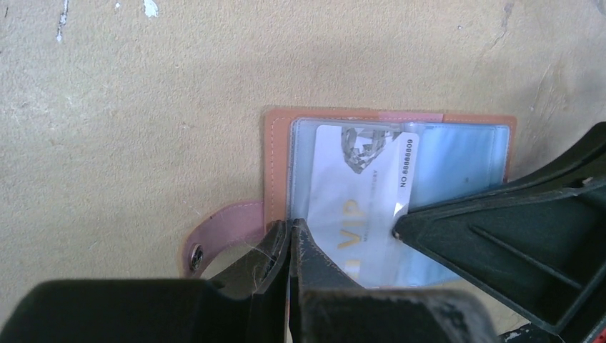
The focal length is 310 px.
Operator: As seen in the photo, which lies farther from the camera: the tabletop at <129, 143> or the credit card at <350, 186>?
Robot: the credit card
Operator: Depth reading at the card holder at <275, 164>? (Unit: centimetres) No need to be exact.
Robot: 14 cm
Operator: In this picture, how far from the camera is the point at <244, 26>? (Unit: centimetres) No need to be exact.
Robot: 13 cm
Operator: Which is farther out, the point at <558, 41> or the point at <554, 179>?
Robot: the point at <558, 41>
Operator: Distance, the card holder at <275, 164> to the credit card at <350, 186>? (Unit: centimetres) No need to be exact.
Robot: 4 cm
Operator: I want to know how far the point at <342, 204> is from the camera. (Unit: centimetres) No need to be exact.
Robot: 16 cm
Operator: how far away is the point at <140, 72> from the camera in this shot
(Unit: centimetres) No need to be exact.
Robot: 12 cm
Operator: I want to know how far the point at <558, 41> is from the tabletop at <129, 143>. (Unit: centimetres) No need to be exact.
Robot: 25 cm
